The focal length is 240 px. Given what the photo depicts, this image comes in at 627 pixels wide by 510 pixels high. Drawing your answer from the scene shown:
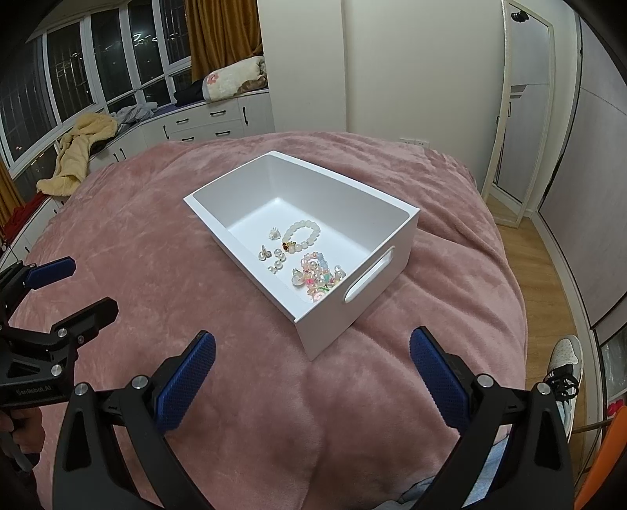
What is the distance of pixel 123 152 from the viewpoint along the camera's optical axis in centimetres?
138.7

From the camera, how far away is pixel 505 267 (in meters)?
0.27

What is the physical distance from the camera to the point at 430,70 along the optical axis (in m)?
0.79

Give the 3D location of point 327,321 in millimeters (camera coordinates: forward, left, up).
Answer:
(218, -12, -57)

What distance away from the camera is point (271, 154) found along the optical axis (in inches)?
15.48

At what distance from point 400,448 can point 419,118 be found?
132.8 cm

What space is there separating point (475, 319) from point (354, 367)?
15.3 centimetres

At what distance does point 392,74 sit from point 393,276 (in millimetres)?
1109

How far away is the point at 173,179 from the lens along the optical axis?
55.3 cm

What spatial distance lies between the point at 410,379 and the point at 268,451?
0.527 feet

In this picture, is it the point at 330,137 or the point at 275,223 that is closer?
the point at 275,223

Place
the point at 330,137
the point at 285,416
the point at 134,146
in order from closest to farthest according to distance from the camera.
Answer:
the point at 285,416, the point at 330,137, the point at 134,146

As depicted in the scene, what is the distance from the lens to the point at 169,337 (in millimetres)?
281

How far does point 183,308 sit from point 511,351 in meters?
0.44

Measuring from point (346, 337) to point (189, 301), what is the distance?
0.744ft

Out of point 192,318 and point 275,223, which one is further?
point 275,223

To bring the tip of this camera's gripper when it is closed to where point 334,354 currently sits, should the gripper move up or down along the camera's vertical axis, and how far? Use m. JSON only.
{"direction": "down", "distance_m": 0.067}

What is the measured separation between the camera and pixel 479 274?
270 millimetres

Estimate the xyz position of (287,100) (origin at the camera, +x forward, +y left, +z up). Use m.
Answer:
(1.000, 0.135, 0.792)

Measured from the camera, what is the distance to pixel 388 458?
0.506 ft

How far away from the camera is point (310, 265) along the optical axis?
34.1 cm

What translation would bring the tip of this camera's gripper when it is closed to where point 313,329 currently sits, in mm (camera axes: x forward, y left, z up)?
(79, 2, -25)

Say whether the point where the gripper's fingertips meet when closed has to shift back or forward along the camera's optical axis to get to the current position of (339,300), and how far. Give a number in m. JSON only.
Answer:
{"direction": "forward", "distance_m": 0.083}

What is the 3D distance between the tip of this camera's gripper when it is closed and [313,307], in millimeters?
58

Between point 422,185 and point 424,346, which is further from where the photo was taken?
point 422,185

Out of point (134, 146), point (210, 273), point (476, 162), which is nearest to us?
point (210, 273)

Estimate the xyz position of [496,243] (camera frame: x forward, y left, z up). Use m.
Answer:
(0.312, -0.299, 0.027)
